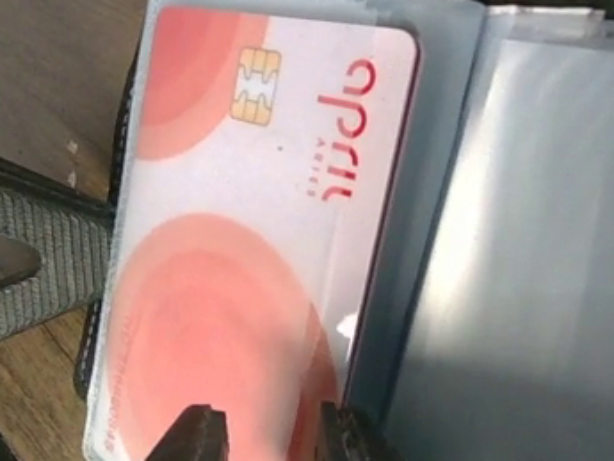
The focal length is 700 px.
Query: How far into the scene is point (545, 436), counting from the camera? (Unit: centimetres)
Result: 8.9
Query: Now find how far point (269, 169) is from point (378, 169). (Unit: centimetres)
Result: 1.9
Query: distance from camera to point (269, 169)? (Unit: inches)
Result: 4.1
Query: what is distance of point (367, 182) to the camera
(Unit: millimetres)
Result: 92
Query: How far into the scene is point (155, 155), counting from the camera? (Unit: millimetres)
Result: 121
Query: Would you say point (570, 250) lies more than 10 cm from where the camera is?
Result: no
